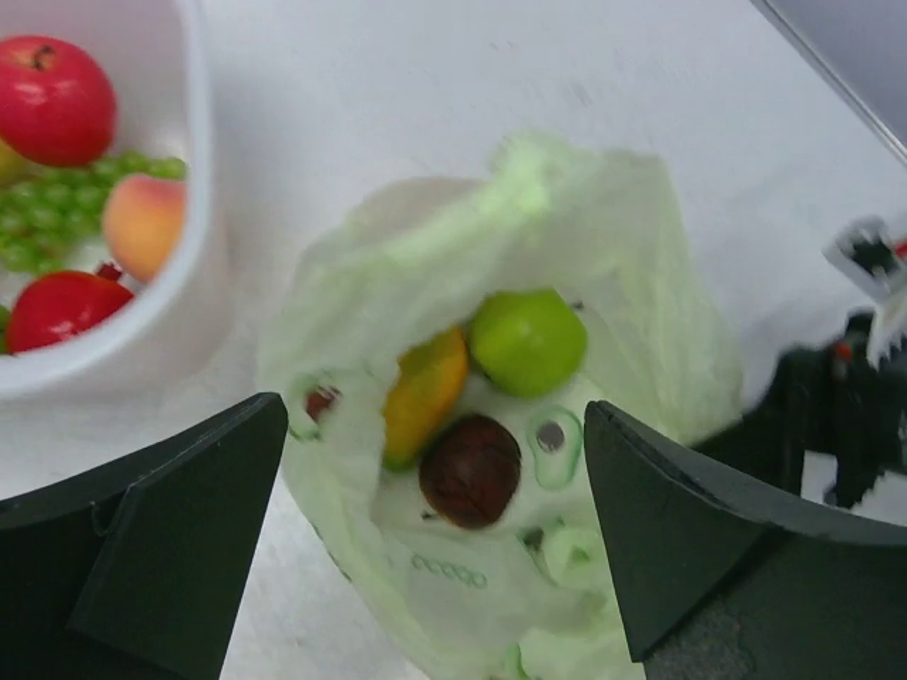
### Suppose the plastic bag at x=624, y=284 and a cup placed at the exact middle of the image trade positions. Which way does the plastic bag at x=624, y=284 travel, right or left?
left

### After spinning the image a half circle, would the plastic bag at x=624, y=284 lie right or left of centre?
left

### Taking the top-left corner as the origin, which would have the maximum y pixel coordinate, the green apple or the dark round fruit at x=469, y=471?
the dark round fruit

